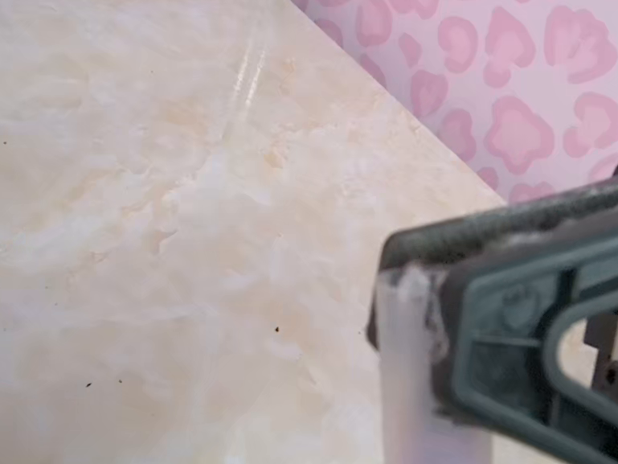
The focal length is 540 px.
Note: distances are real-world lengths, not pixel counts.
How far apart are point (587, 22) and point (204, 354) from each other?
20.08 inches

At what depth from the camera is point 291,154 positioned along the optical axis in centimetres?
51.3

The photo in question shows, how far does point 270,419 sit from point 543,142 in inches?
18.73

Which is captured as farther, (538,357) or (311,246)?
(311,246)

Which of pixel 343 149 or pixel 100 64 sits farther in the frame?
pixel 343 149

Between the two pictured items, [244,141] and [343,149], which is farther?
[343,149]

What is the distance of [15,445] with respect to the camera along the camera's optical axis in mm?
280

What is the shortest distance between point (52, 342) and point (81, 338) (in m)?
0.013

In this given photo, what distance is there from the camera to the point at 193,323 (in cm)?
35.7

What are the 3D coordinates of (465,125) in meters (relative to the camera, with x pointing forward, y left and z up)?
(0.685, -0.204, 0.127)

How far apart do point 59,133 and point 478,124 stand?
1.497ft

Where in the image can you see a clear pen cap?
(421,433)

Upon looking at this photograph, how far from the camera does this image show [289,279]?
41.0 centimetres

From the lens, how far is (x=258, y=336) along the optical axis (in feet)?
1.200

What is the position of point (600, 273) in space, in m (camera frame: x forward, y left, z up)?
(0.062, -0.037, -0.005)

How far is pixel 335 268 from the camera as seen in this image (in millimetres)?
434

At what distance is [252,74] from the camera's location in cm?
58.3

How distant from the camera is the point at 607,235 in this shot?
0.061m
